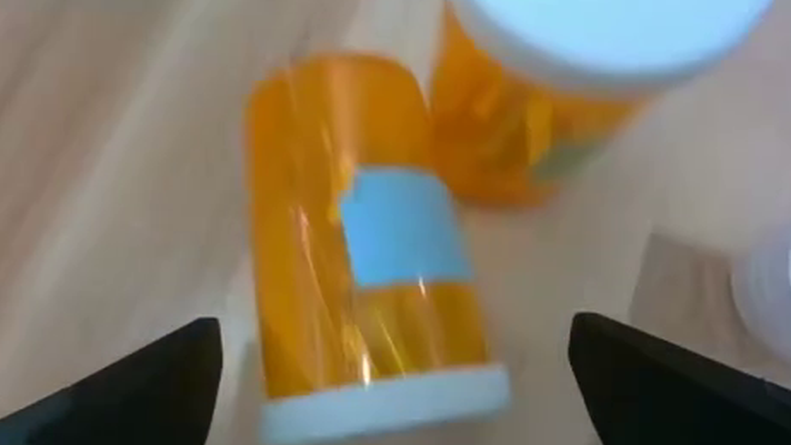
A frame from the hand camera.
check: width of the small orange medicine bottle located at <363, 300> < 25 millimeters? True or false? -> False
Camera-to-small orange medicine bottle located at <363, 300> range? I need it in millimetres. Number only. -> 87
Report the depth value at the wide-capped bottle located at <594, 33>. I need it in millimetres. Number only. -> 70
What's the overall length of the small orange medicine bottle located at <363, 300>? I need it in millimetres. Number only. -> 66
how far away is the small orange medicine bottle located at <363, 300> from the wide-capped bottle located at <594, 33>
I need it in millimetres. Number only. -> 49
